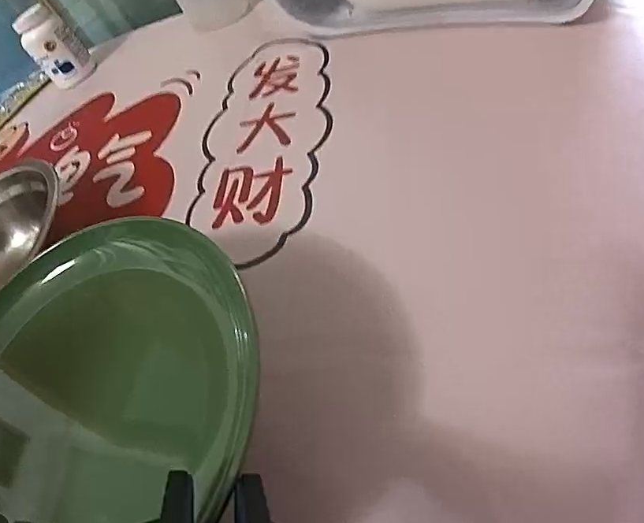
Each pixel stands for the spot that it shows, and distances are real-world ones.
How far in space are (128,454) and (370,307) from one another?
11.9cm

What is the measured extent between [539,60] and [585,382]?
0.219 metres

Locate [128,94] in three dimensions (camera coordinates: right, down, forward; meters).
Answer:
(-0.165, -0.160, 0.398)

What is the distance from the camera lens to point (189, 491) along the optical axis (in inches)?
3.74

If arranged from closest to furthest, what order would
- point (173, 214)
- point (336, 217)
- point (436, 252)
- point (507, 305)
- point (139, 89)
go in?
point (507, 305), point (436, 252), point (336, 217), point (173, 214), point (139, 89)

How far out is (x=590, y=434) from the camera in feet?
0.513

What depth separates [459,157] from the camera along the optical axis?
0.249m

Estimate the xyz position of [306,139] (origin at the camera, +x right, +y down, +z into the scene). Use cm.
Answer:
(-0.7, -7.4, 28.6)

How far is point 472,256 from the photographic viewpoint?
0.699 feet

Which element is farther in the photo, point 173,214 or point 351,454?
point 173,214

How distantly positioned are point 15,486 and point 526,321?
0.215 metres

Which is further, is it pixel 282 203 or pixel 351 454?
pixel 282 203

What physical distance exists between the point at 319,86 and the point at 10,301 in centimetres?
23.5

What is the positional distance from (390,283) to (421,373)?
45 mm

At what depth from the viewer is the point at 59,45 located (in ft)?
1.372

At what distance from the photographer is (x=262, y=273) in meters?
0.236

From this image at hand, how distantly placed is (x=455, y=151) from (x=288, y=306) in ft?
0.410

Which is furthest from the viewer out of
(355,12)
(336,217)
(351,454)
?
(355,12)

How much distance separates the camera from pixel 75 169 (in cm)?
35.0

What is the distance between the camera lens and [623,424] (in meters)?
0.155

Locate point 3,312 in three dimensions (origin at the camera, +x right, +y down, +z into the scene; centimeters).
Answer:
(-14.5, 1.8, 18.6)

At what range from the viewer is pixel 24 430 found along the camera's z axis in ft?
0.507

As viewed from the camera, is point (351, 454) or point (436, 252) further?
point (436, 252)
